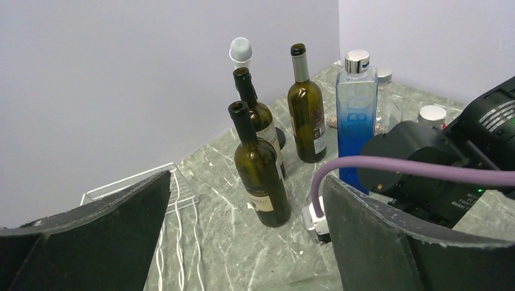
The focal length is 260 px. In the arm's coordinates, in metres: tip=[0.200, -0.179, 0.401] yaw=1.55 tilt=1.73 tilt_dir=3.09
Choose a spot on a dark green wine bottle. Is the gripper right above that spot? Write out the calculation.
Dark green wine bottle: at (256, 163)
Going straight down, the gripper lands: below the image
Offset right in the image ≈ -0.038 m
Offset up in the image ≈ 0.206 m
Image right, in the arm's axes = (cos(yaw), sin(yaw)) = (cos(1.55), sin(1.55)) = (0.021, 1.000)
Image up, in the arm's axes = (-sin(yaw), cos(yaw)) = (-1.000, 0.021)
Move = offset right · image right + offset up · image up = -0.038 · (0.021, 1.000) + 0.206 · (-1.000, 0.021) = (-0.207, -0.034) m
Goal = tip + move = (0.200, -0.179) + (-0.207, -0.034) = (-0.007, -0.213) m
Distance to move = √((-0.207)² + (-0.034)²) = 0.210 m
Lined up (within 0.02 m)? 0.210 ≥ 0.02, so no
